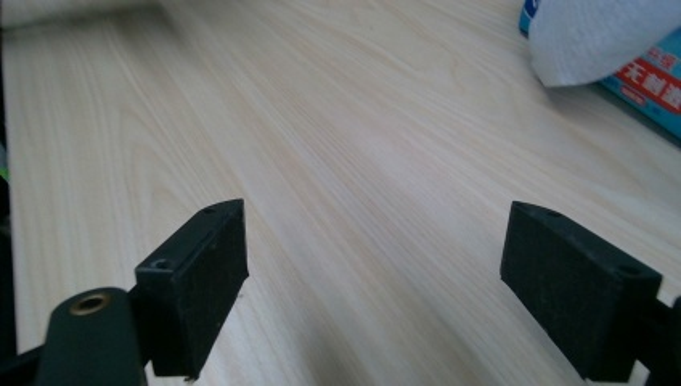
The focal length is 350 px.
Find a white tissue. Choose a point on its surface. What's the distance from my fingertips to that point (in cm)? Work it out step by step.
Where the fingertips would meet: pixel (367, 213), depth: about 11.2 cm
White tissue: pixel (590, 34), depth: about 14.4 cm
Forward = object depth - fingertip depth = 14.4 - 11.2 = 3.2 cm
Right of the fingertips: about 9.5 cm
Down from the fingertips: about -7.2 cm
Straight-line distance = sqrt(forward^2 + right^2 + down^2) = sqrt(3.2^2 + 9.5^2 + (-7.2)^2) = 12.3 cm
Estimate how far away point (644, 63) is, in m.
0.150
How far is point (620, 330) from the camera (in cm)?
6.1
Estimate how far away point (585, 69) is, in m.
0.150
